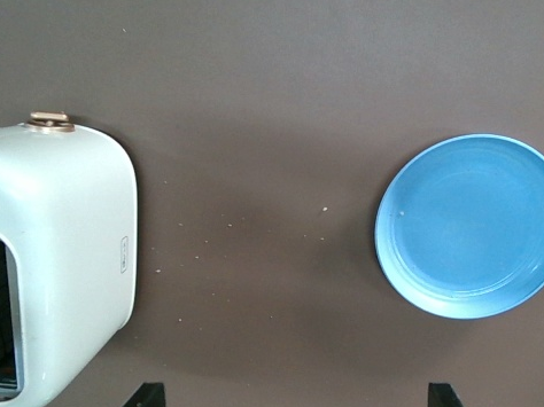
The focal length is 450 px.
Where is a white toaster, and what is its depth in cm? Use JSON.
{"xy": [45, 189], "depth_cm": 31.5}
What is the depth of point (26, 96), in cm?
43.8
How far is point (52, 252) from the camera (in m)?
0.32
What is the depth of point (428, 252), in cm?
47.8
